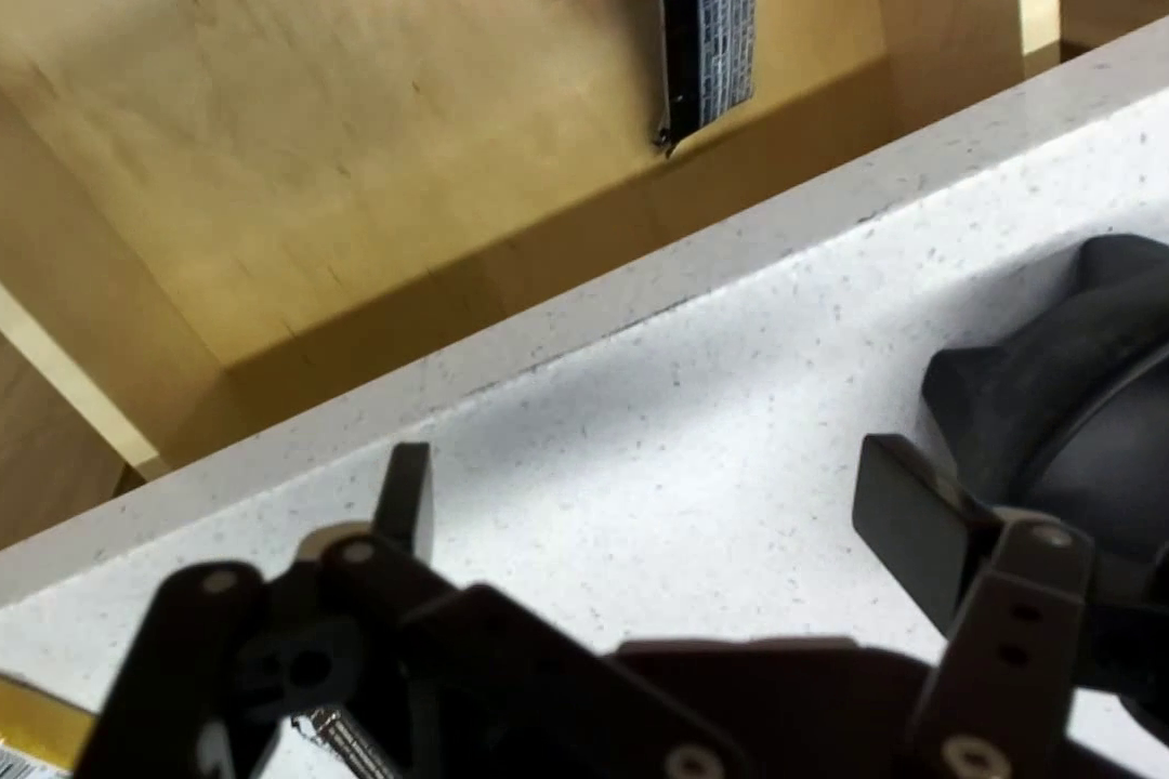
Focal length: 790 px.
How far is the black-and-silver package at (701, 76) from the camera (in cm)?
33.2
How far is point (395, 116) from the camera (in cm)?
33.8
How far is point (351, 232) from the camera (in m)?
0.363
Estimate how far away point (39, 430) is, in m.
0.455
